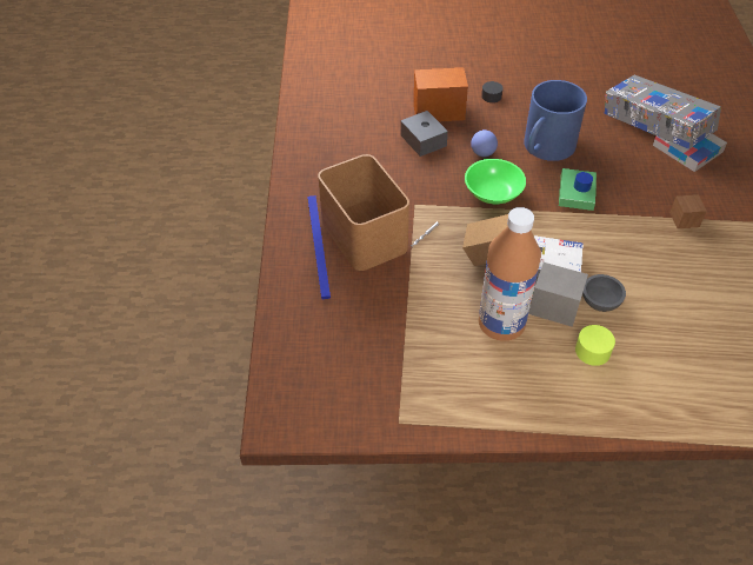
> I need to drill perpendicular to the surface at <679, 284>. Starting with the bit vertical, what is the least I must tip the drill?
0 degrees.
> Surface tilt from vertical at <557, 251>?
90 degrees.
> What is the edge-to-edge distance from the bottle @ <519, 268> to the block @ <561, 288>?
0.7 cm.
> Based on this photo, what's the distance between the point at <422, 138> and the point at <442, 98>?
9.0 cm.
